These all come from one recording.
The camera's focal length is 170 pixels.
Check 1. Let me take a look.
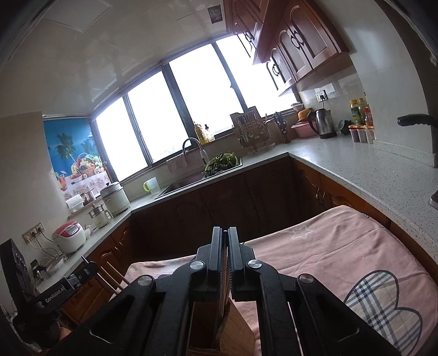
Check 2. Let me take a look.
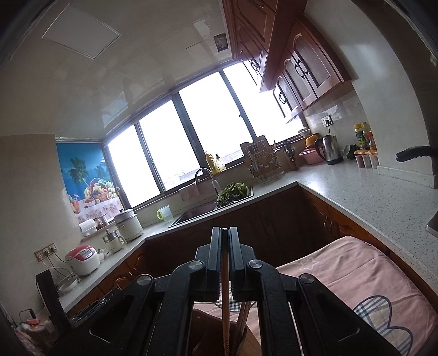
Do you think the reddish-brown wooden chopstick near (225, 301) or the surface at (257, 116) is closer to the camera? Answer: the reddish-brown wooden chopstick near (225, 301)
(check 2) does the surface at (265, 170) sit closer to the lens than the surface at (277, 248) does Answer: no
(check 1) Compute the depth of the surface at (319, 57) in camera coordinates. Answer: 0.56 metres
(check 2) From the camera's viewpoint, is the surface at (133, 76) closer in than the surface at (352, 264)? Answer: no
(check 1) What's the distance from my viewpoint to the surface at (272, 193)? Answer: 1.21 metres
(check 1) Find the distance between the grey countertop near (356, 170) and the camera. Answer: 0.46 metres
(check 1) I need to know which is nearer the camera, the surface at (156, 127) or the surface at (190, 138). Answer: the surface at (190, 138)
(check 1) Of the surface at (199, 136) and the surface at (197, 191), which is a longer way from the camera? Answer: the surface at (199, 136)
